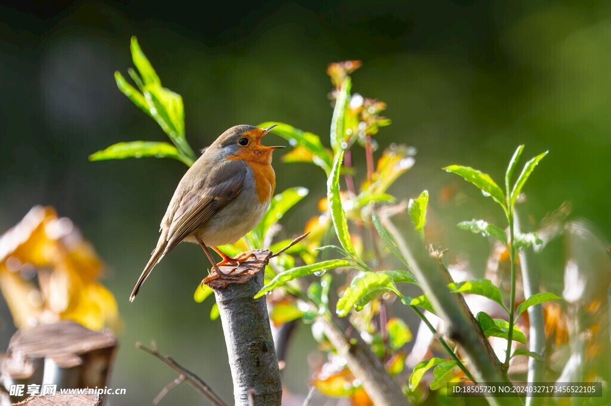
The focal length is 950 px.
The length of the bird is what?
Approx. 6 inches.
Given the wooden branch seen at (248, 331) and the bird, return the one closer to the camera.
The wooden branch.
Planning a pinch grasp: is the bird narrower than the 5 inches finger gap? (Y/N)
Y.
